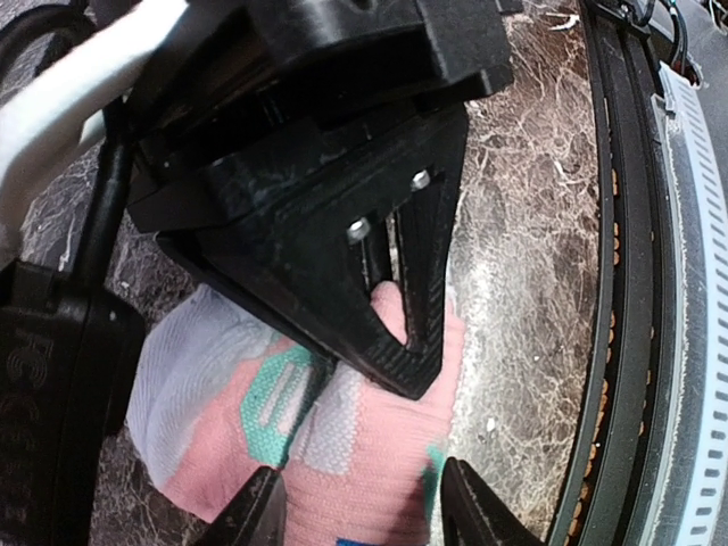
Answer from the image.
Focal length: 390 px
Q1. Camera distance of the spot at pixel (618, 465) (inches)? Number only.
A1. 5.3

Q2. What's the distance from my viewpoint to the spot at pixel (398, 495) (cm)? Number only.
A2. 8.9

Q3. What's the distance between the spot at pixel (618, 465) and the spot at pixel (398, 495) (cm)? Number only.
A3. 12.1

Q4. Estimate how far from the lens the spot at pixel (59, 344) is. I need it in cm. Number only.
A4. 4.1

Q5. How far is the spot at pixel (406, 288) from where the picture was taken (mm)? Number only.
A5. 102

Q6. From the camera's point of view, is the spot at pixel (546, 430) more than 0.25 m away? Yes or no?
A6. no

